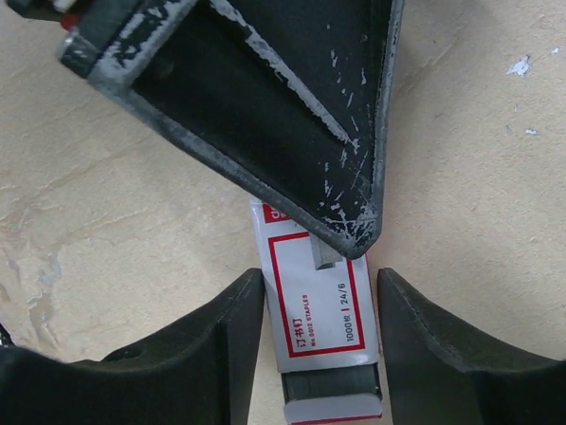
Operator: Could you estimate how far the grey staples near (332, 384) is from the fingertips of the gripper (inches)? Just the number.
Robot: 1.5
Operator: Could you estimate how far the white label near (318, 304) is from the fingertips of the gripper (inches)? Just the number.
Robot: 0.5
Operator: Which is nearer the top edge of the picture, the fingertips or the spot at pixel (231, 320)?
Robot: the fingertips
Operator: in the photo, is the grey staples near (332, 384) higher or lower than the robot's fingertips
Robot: lower
